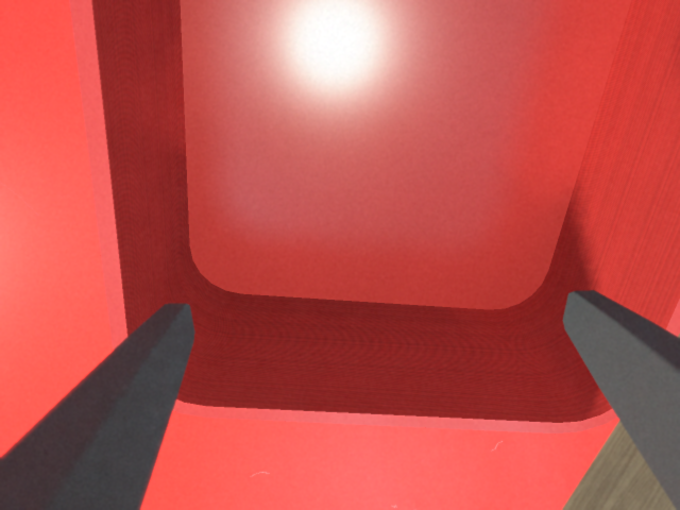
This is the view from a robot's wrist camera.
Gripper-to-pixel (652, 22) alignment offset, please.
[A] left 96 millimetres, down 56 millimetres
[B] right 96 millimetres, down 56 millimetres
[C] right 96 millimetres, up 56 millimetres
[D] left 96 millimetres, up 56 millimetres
[C] right 96 millimetres, up 56 millimetres
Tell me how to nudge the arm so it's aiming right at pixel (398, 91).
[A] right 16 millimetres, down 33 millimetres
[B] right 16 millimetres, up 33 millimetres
[B] right 16 millimetres, up 33 millimetres
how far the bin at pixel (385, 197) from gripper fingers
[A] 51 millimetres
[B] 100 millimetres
[B] 100 millimetres
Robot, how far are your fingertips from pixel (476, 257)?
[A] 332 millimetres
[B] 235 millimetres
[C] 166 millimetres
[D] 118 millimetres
[D] 118 millimetres
